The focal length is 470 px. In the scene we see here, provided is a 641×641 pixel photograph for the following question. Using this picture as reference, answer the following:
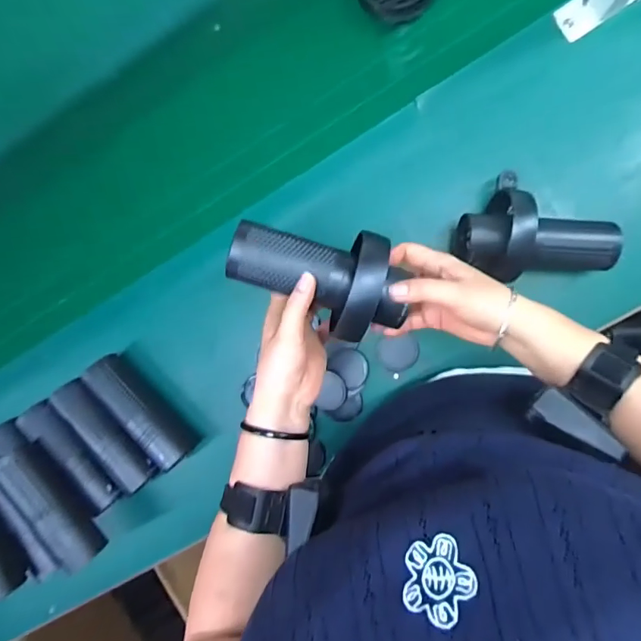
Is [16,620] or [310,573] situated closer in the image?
[310,573]

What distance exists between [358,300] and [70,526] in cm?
47.9

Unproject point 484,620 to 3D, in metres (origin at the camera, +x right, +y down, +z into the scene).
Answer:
(0.072, 0.131, 0.207)

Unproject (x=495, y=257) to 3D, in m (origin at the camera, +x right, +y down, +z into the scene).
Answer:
(0.187, -0.068, 0.504)

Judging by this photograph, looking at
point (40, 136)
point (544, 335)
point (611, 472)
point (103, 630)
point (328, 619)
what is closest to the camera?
point (328, 619)

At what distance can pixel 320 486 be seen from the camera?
377 mm

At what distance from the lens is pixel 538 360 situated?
389mm

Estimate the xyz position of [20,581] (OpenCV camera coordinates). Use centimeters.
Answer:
(-39.0, 34.0, 61.4)

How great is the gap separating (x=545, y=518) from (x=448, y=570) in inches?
2.06

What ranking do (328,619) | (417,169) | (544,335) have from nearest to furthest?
(328,619) < (544,335) < (417,169)

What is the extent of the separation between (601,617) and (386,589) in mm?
92

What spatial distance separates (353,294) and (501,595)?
23.3 cm

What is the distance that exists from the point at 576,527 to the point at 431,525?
0.07m

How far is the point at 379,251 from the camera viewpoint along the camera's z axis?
39.3 cm

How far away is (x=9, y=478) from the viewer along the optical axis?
0.58 metres

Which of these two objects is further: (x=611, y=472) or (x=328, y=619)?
(x=611, y=472)

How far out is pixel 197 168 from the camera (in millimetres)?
1082

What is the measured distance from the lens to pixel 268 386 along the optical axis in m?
0.40

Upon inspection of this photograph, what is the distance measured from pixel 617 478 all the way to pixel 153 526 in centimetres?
57.8

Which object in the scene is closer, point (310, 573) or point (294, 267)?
point (310, 573)

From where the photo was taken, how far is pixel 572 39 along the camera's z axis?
54.4cm

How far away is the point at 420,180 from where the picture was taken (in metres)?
0.62

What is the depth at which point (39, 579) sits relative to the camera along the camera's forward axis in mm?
612
